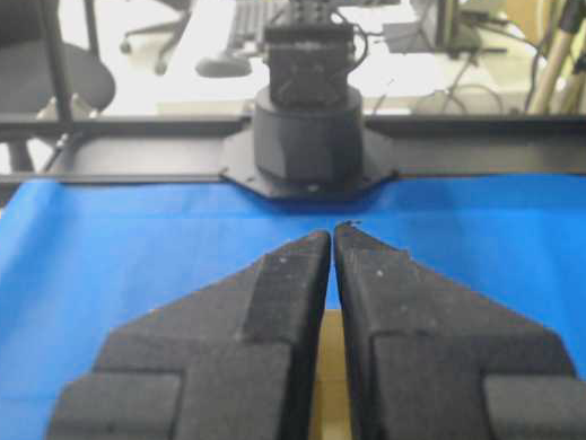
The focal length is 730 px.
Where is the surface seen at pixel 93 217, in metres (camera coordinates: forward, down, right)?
(0.744, -0.003, -0.202)

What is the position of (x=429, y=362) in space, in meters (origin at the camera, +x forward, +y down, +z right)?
(0.086, 0.017, 0.016)

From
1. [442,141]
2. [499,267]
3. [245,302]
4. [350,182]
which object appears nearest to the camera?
[245,302]

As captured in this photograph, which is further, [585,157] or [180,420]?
[585,157]

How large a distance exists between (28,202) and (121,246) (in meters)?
0.137

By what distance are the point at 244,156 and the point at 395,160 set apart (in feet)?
0.577

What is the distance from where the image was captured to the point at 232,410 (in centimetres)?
8.5

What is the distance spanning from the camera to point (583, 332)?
57.8 cm

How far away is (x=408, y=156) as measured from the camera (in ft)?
2.867

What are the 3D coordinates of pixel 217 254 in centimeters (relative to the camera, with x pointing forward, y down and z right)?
(68.6, 3.2, -7.1)

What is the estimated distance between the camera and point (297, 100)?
2.513 ft

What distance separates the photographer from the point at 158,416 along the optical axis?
3.11 inches

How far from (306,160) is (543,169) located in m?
0.281

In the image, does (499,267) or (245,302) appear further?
(499,267)

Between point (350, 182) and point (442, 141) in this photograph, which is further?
point (442, 141)

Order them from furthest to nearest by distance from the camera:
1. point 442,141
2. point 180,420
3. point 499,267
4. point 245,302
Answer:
point 442,141, point 499,267, point 245,302, point 180,420

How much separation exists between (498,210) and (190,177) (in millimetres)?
333

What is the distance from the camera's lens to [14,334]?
1.922 ft

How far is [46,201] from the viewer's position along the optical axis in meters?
0.770

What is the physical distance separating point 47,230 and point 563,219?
511 mm

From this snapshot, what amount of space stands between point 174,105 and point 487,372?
4.261 feet

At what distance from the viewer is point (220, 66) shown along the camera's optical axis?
1.461 metres

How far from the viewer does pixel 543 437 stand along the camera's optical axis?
7.7 cm
